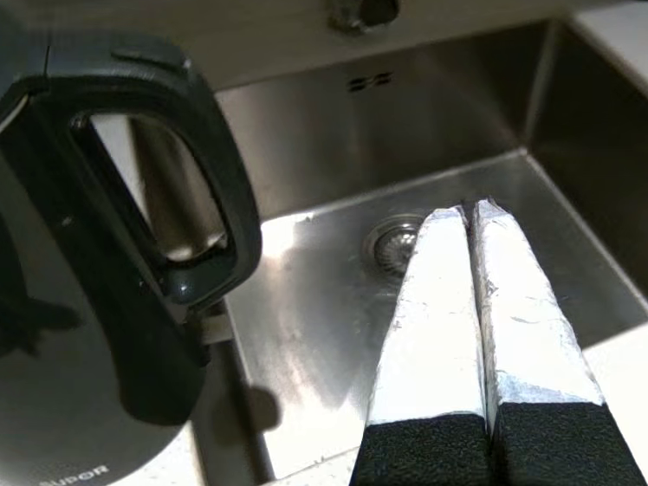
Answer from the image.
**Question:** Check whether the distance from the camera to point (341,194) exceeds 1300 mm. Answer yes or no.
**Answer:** no

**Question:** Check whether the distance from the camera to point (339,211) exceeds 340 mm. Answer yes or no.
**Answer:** yes

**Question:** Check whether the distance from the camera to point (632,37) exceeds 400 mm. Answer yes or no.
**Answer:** yes

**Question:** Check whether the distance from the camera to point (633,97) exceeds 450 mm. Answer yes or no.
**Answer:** yes

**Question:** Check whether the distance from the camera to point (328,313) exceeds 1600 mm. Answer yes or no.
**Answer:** no

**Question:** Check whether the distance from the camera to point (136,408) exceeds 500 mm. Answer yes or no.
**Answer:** no

